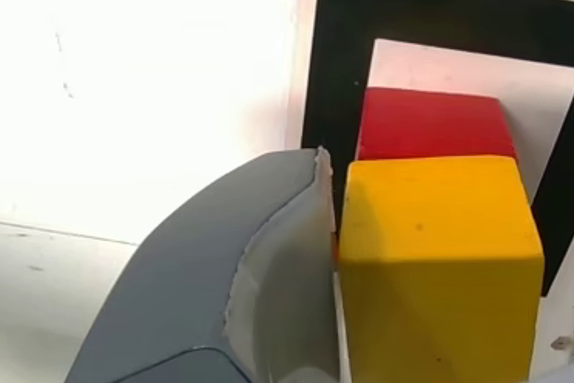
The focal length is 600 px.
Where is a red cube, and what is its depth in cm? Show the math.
Pixel: (434, 124)
Opposite edges: (361, 123), (508, 123)
Size in pixels = 508 - 361 = 147 px
Actual size ≈ 4.0 cm
Distance from the camera = focal length * actual size / size in pixels = 600 * 4.0 / 147 = 16.3 cm
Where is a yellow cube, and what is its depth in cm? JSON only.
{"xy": [440, 267], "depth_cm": 11.8}
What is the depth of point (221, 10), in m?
0.17
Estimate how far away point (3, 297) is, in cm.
25.2
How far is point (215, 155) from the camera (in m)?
0.20
